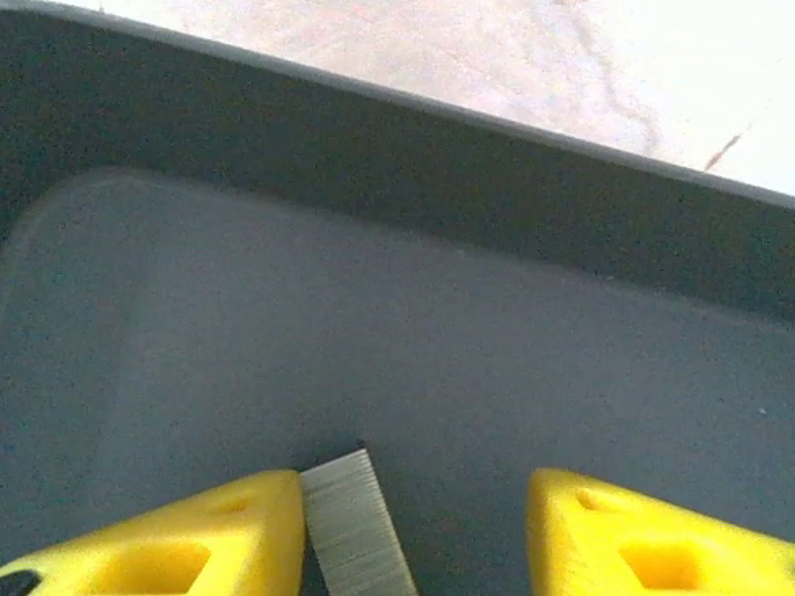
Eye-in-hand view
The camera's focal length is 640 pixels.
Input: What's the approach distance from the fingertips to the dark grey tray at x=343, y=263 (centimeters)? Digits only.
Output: 3.0
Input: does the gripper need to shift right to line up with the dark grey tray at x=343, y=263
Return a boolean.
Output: false
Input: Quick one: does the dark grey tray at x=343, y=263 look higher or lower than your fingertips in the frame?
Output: higher
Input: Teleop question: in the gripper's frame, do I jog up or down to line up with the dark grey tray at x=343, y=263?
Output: up
